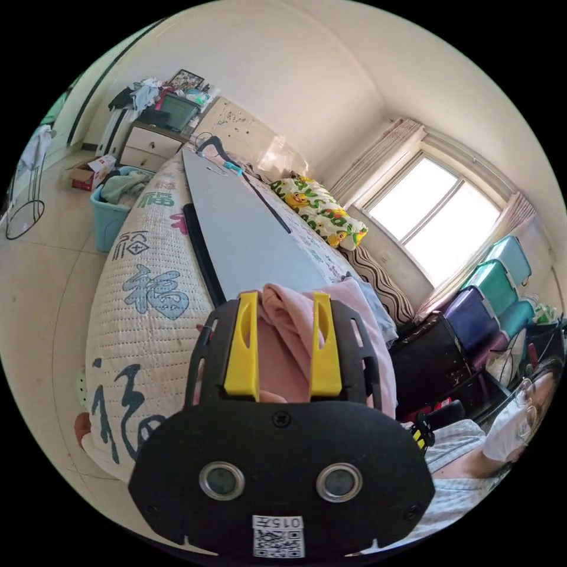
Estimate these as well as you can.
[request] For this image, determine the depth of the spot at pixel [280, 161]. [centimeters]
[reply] 210.8 cm
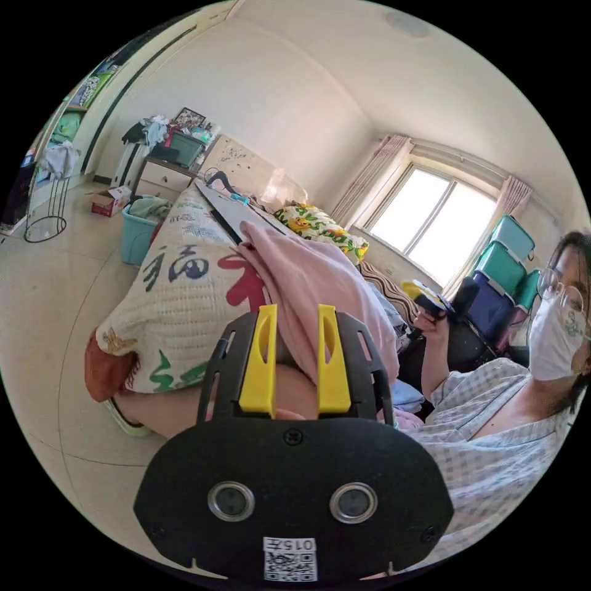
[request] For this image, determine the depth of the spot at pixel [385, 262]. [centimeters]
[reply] 220.8 cm
